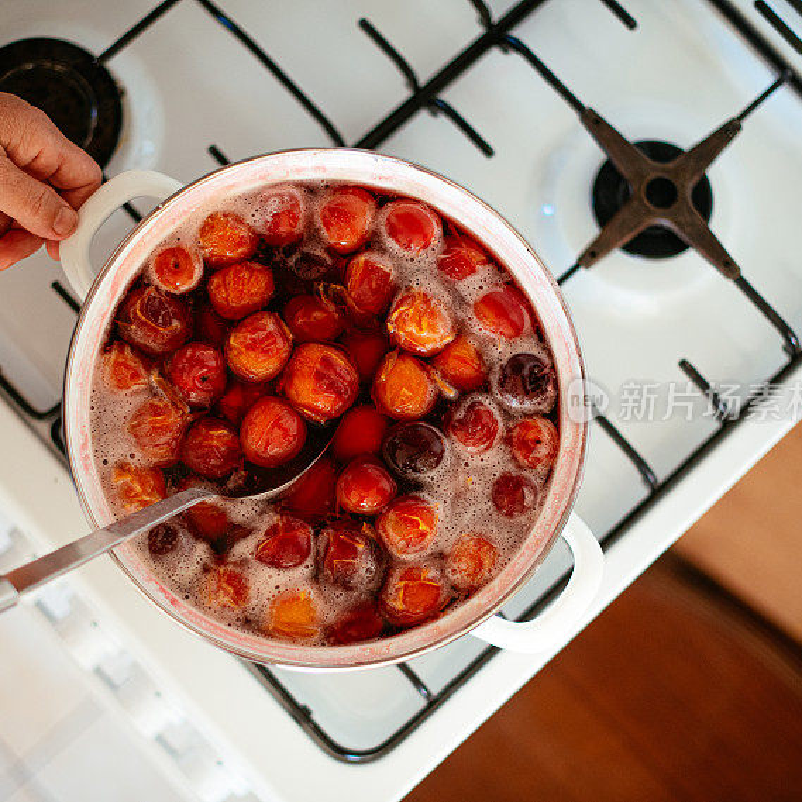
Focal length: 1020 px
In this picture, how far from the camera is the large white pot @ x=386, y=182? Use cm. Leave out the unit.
55.8
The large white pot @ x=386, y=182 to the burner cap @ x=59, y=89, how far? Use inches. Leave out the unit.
8.4
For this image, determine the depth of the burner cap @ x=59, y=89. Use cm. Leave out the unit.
61.6
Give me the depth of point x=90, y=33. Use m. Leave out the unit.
0.622
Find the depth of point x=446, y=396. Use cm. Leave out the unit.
58.0
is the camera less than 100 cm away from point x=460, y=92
yep
